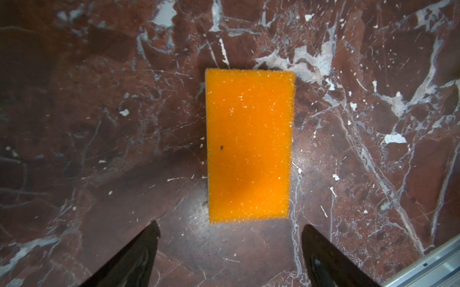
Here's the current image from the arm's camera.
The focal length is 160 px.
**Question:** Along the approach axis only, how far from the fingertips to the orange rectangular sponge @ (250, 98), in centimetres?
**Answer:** 6.1 cm

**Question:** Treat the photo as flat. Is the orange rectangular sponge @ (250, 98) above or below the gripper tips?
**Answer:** Above

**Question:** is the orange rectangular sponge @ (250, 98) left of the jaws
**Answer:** Nope

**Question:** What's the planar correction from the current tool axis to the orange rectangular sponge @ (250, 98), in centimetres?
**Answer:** Right: 1.6 cm and up: 6.1 cm

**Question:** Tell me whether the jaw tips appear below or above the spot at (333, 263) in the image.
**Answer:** Above

